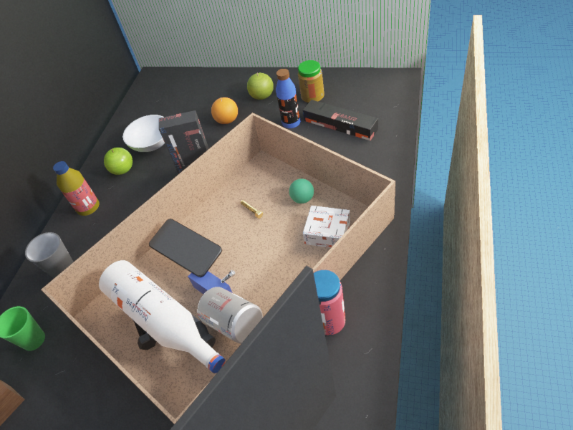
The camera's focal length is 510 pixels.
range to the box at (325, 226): 106.9 cm.
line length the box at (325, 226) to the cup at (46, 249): 61.9 cm.
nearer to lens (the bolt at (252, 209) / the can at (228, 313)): The can.
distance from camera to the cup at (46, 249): 112.3 cm.
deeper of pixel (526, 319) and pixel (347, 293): Pixel (526, 319).
